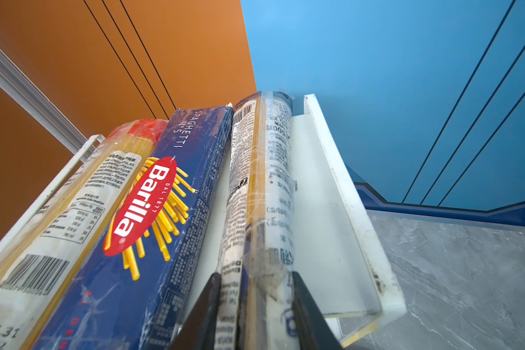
| fingertips to the Barilla box at [120, 309] (inches) | 2.7 left, 0.6 down, 0.1 back |
